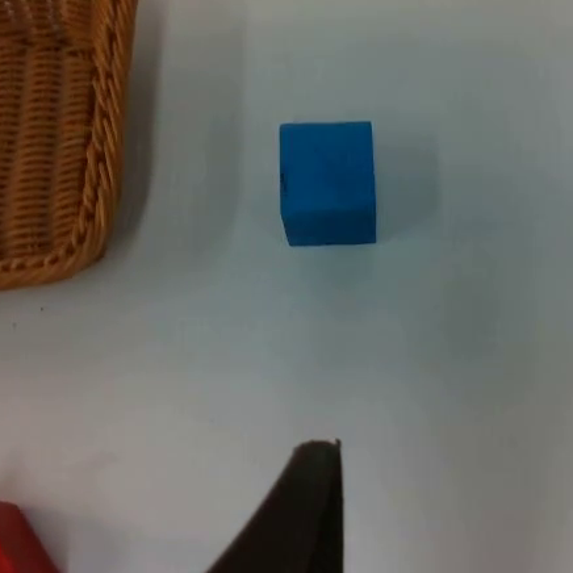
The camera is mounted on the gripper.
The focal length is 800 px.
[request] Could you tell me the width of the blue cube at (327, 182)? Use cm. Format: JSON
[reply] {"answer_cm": 4.8}
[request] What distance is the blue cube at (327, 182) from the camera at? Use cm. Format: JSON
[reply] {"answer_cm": 40.7}
